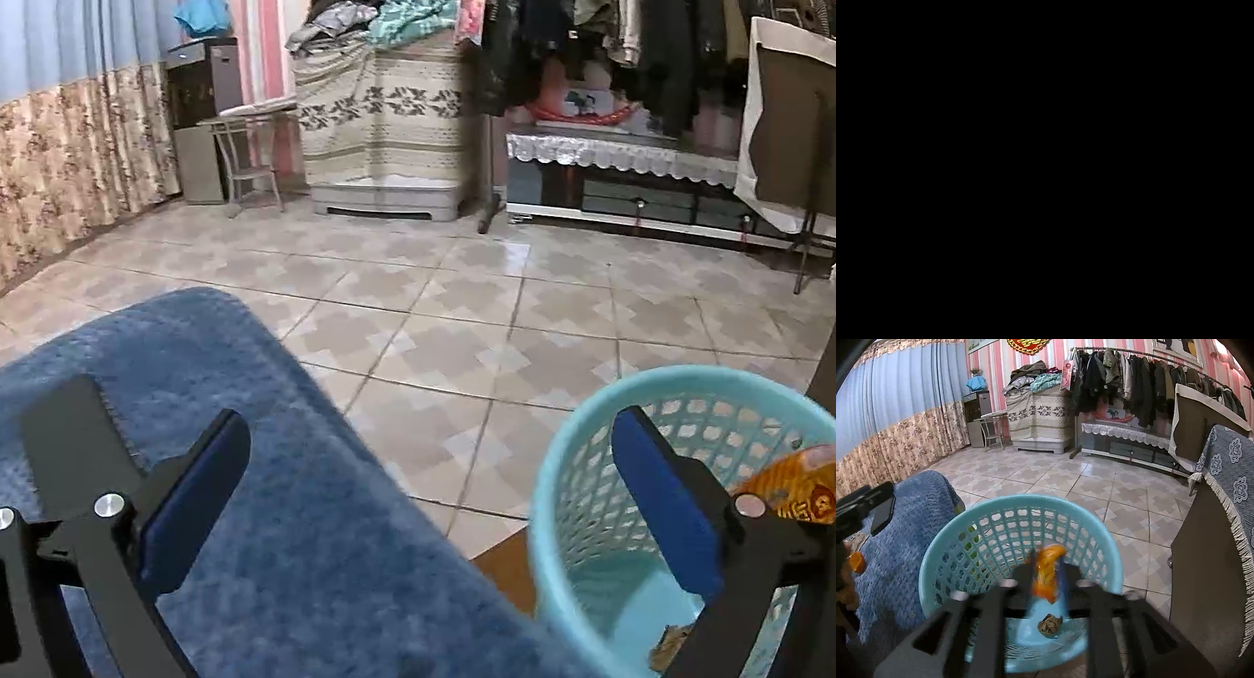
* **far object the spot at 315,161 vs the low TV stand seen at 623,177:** the spot at 315,161
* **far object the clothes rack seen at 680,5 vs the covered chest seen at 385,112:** the covered chest
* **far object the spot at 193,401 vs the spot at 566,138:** the spot at 566,138
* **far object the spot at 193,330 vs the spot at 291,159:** the spot at 291,159
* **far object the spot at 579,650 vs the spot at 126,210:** the spot at 126,210
